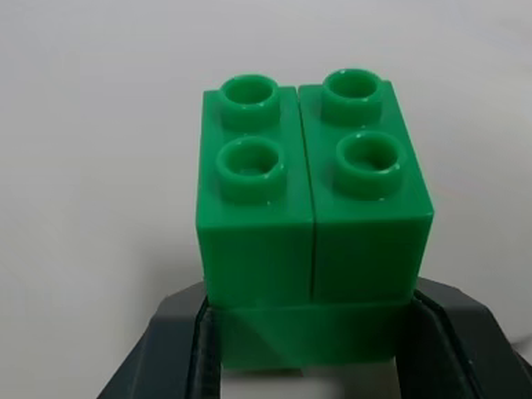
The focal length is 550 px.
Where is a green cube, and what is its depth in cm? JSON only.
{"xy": [254, 218], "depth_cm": 7.6}
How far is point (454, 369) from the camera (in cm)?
7.1
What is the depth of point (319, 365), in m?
0.098
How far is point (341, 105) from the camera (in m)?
0.086
